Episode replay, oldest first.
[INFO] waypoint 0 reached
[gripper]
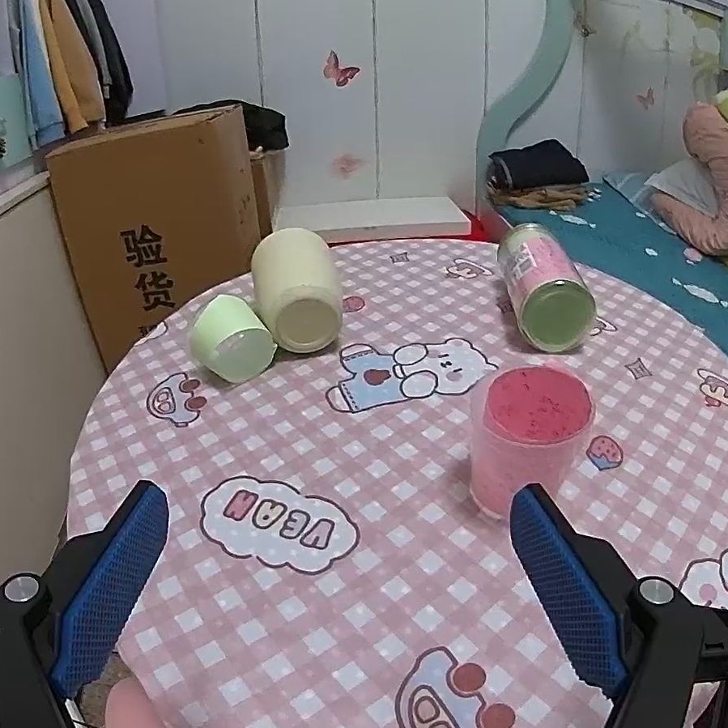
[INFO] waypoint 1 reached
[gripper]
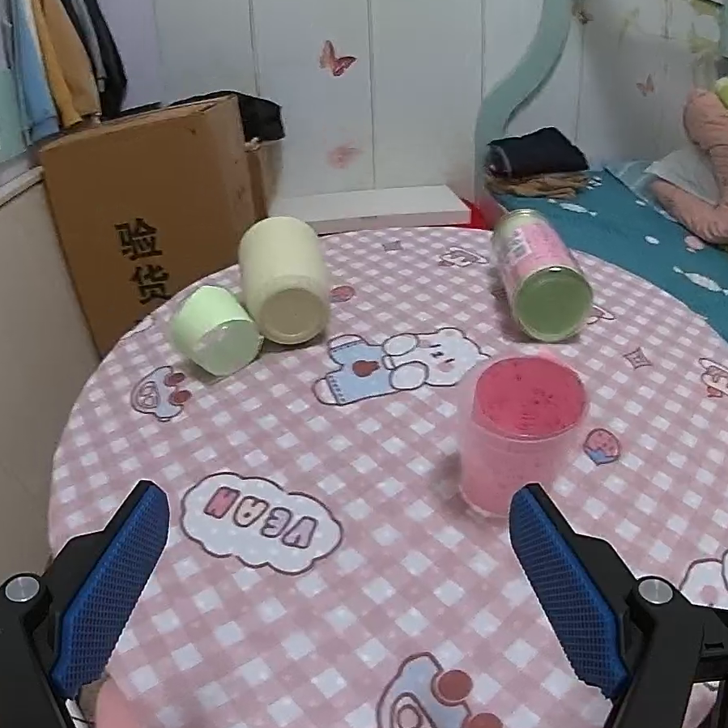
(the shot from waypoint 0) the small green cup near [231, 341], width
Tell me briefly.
68 mm wide.
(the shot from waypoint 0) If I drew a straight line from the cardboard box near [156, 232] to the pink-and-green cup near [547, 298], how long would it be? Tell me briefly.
Straight line: 966 mm.
